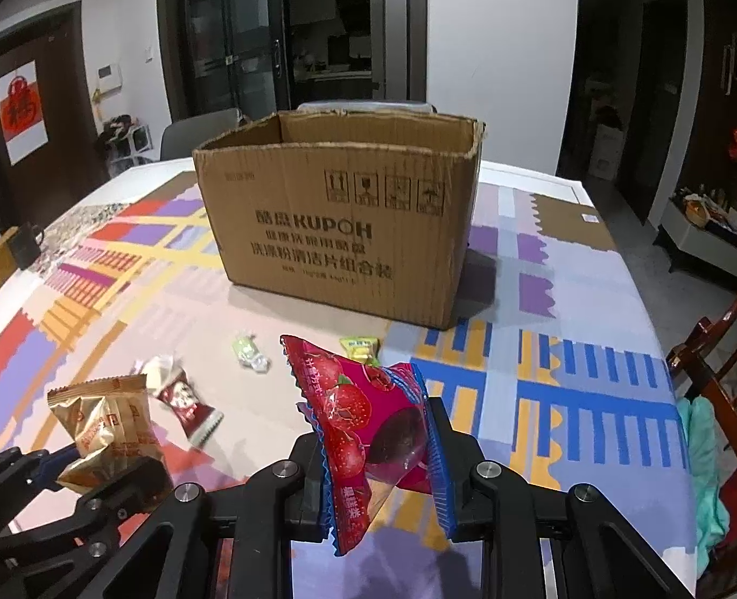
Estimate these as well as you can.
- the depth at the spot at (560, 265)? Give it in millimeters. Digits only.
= 343
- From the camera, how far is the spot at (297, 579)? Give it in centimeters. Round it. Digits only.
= 14
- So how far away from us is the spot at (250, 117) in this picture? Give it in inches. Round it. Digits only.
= 64
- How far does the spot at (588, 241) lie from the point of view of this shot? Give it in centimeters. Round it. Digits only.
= 38
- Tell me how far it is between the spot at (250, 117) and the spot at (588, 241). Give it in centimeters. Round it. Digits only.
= 186
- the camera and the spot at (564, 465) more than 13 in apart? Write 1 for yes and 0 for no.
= 0
